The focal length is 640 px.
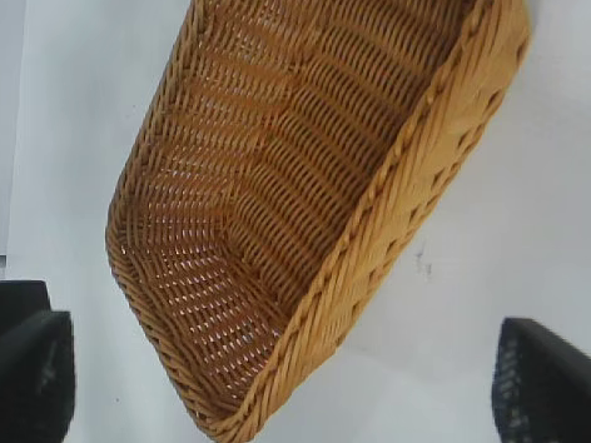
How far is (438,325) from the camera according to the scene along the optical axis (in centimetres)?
33.6

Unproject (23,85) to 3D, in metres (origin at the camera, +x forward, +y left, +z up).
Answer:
(0.729, 0.312, 0.156)

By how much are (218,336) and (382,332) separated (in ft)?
0.33

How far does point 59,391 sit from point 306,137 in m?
0.30

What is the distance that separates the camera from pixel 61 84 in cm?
66.5

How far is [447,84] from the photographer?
0.25m

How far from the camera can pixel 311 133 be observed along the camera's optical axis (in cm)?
39.8

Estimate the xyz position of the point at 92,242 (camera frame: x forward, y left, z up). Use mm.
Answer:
(606, 192, -19)

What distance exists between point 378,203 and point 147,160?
0.613ft

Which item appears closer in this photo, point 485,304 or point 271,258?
point 485,304

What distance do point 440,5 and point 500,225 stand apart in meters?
0.12

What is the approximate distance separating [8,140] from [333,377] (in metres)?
0.58

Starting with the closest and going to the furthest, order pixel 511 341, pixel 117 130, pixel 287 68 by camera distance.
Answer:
1. pixel 511 341
2. pixel 287 68
3. pixel 117 130

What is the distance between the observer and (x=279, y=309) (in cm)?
40.9

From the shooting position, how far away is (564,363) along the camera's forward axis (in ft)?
0.33

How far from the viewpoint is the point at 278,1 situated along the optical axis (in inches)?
15.19

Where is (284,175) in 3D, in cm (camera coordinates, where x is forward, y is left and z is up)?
(41.1, 0.7, 2.9)

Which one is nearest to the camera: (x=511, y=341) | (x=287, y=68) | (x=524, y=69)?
(x=511, y=341)

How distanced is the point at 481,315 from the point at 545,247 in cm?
4.6

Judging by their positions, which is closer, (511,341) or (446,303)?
(511,341)

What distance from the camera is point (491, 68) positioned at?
0.26m

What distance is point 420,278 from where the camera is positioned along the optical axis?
0.34 metres

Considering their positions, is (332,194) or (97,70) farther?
(97,70)
